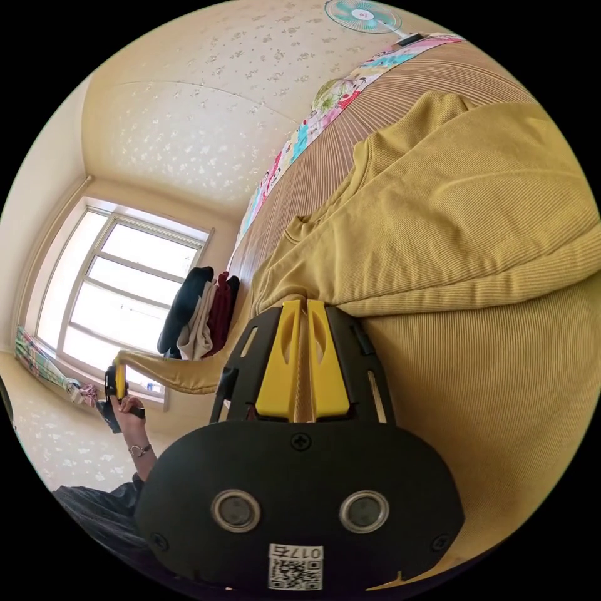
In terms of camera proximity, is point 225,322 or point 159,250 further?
point 159,250

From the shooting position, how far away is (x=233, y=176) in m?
1.44

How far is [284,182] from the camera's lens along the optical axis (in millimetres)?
634

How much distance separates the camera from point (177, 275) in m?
1.78

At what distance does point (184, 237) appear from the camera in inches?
71.93

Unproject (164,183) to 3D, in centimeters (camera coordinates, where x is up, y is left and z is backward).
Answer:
(144.8, 158.8, -137.2)

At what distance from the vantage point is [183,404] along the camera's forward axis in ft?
4.62

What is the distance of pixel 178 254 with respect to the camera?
183.1 cm

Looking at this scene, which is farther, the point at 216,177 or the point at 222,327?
the point at 216,177

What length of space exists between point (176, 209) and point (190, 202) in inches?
7.61

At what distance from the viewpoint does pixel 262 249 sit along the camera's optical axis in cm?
56.3

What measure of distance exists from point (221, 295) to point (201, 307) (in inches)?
3.92

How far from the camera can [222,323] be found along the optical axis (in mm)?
674

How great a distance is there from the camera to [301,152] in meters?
0.59

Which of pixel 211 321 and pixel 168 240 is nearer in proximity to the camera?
pixel 211 321

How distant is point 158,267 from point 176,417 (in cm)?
171.4

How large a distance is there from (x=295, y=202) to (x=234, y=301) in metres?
0.47

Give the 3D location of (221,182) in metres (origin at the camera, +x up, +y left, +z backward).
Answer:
(1.326, 0.835, -1.489)

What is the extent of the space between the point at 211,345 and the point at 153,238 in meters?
2.10

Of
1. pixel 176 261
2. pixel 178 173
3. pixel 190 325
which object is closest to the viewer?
pixel 190 325

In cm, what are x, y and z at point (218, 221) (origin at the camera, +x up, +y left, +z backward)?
(106.2, 102.0, -191.5)

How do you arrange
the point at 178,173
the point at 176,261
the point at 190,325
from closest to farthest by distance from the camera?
1. the point at 190,325
2. the point at 178,173
3. the point at 176,261

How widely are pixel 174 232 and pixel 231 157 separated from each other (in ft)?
3.85
